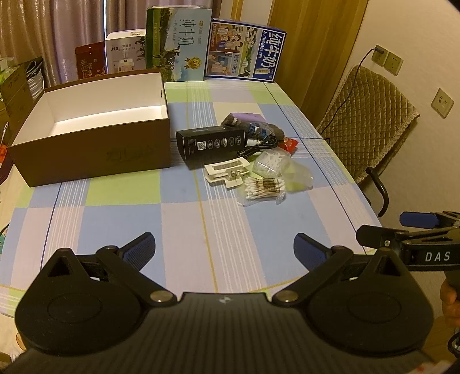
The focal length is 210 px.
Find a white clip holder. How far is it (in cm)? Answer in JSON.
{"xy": [229, 172], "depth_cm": 39.2}
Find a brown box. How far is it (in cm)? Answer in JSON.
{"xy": [101, 127], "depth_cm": 29.9}
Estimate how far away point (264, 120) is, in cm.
57.7
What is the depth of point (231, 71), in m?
0.725
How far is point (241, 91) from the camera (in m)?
0.689
